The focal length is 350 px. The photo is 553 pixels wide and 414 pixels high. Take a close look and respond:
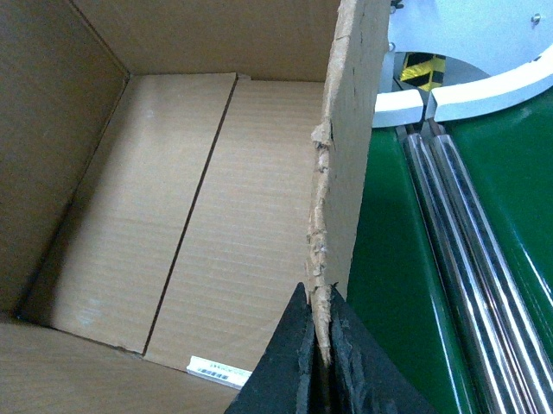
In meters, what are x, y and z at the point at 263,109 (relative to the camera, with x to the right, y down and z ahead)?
(-0.021, -0.111, 0.369)

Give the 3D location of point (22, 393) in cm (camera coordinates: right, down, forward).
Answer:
(-12.7, 8.7, 16.8)

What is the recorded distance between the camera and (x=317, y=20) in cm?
29.0

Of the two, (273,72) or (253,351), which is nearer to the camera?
(253,351)

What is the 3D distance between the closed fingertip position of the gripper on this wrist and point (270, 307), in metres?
0.193

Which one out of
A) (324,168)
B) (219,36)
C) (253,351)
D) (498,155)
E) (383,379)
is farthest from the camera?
(498,155)

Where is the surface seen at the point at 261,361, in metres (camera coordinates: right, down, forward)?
(-0.004, 0.030, 0.069)

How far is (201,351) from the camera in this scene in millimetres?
281

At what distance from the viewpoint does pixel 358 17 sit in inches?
4.51

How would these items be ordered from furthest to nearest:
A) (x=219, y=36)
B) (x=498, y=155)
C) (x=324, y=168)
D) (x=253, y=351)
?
(x=498, y=155) → (x=219, y=36) → (x=253, y=351) → (x=324, y=168)

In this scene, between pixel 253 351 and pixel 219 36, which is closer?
pixel 253 351

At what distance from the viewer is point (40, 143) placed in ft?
1.085

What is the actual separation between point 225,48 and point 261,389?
0.356 m

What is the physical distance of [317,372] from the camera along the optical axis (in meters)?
0.085

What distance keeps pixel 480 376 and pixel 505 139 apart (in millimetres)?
333

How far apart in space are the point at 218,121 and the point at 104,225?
0.159 metres

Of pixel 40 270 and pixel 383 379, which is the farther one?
pixel 40 270

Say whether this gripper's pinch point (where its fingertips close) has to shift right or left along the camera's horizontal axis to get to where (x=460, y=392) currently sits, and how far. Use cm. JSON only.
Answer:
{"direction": "right", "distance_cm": 16.1}

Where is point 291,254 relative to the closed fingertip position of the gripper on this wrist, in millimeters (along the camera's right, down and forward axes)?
(-2, 12, 200)

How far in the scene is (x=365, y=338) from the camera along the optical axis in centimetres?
7.6

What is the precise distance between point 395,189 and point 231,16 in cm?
30.3

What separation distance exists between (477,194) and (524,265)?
0.106 meters

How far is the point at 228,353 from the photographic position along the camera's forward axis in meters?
0.276

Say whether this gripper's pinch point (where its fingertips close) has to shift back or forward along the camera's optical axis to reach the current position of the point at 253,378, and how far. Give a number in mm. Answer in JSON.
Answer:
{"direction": "back", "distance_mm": 35}

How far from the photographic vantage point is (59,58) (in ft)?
1.101

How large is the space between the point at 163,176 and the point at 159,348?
16.9 cm

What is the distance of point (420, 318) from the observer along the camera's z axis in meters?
0.375
